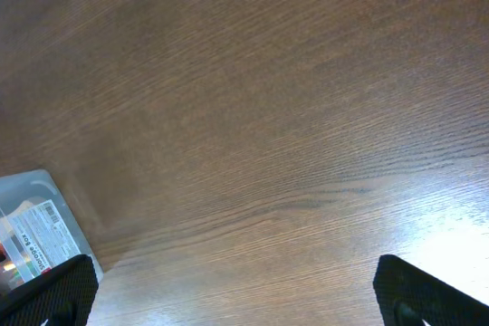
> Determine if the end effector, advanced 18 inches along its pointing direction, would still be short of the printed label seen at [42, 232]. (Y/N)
N.
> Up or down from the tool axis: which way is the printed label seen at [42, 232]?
Down.
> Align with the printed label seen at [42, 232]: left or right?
Left.
